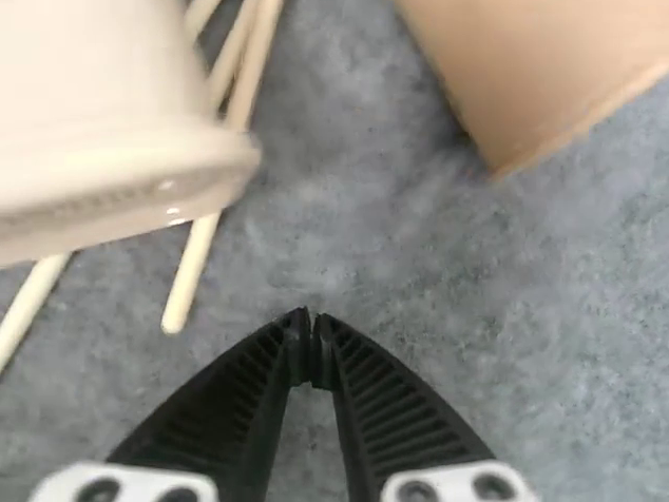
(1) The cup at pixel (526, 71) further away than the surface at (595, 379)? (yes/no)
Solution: no
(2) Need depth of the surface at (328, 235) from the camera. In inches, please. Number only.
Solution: 5.5
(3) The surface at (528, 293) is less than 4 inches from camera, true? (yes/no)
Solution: no
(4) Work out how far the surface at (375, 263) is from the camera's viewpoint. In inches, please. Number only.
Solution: 5.6
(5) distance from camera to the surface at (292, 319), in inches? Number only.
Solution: 4.8
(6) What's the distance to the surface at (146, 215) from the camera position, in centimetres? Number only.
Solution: 12.3
